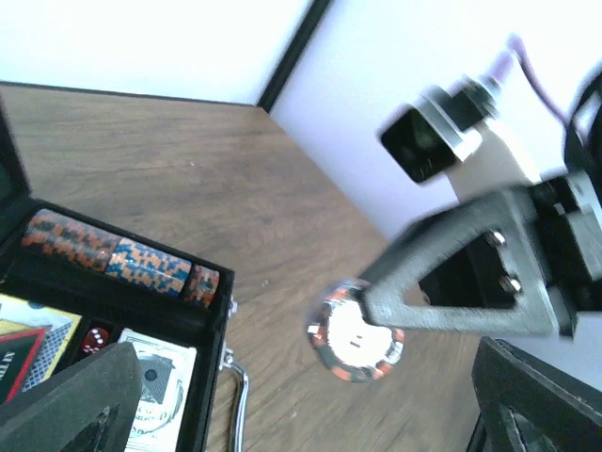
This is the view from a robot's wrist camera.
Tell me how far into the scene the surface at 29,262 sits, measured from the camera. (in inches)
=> 12.3in or so.
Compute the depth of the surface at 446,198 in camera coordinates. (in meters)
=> 0.692m from the camera.
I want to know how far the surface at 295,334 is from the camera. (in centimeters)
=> Close to 43.6cm.
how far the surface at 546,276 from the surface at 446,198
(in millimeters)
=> Best guess: 562mm.
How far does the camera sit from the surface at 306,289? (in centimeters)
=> 50.0cm or so.
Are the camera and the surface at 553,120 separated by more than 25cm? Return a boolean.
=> true
